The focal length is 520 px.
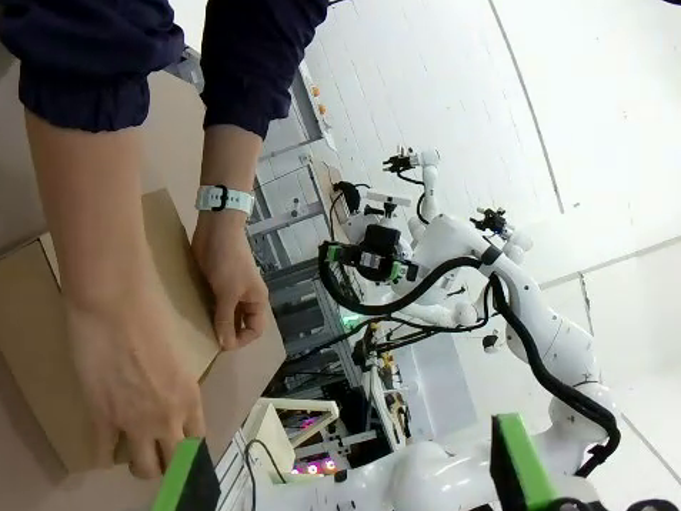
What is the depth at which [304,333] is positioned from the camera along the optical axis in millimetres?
2777

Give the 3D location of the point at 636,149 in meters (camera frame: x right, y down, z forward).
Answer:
(2.387, -0.898, 3.682)

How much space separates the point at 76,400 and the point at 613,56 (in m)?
4.39

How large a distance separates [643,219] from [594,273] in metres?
0.62

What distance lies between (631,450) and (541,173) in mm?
2270

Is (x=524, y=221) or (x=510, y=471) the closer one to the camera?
(x=510, y=471)

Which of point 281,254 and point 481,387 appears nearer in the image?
point 481,387

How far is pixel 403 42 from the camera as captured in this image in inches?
154.04

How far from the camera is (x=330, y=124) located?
4.12m

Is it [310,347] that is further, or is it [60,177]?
[310,347]

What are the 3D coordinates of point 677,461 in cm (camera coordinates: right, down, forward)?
(236.4, 140.2, 287.5)

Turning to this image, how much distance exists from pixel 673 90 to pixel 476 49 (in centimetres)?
170.3

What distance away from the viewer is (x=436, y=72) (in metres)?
3.91

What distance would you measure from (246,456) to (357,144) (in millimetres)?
3382

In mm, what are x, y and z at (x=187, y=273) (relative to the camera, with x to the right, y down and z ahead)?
(-169, 18, 556)

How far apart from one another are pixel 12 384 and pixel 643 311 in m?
4.55

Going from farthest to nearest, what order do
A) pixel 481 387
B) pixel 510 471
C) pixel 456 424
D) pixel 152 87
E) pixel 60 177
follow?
pixel 481 387 → pixel 456 424 → pixel 152 87 → pixel 60 177 → pixel 510 471

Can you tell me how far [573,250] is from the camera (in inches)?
154.62

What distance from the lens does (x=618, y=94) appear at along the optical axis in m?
3.64

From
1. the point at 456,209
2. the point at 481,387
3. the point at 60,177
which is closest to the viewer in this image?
the point at 60,177

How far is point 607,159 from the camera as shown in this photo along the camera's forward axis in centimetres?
375.5

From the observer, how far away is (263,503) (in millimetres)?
903

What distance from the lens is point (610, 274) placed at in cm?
389.0
